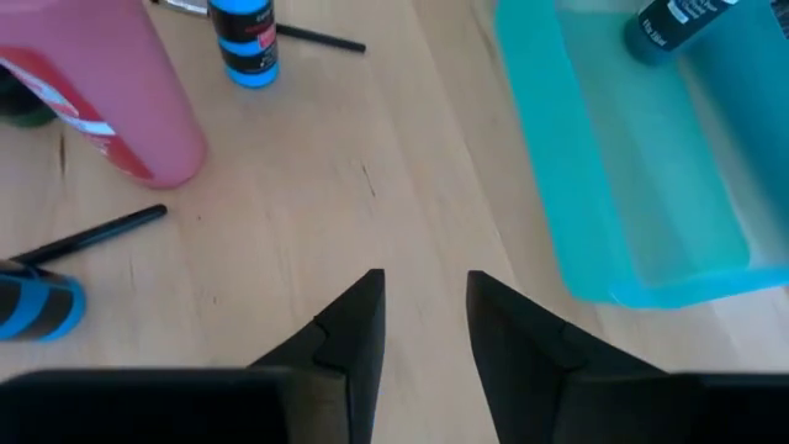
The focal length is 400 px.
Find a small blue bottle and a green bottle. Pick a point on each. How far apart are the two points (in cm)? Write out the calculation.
Small blue bottle: at (250, 48), depth ~ 22.2 cm
Green bottle: at (26, 112), depth ~ 21.1 cm
Offset across the image ~ 12.1 cm
Depth offset = 22.2 - 21.1 = 1.1 cm
Distance = sqrt(offset across the image**2 + depth offset**2) = sqrt(12.1**2 + 1.1**2) = 12.1 cm
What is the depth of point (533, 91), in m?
0.273
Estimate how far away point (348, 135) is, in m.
0.262
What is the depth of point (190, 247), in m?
0.223
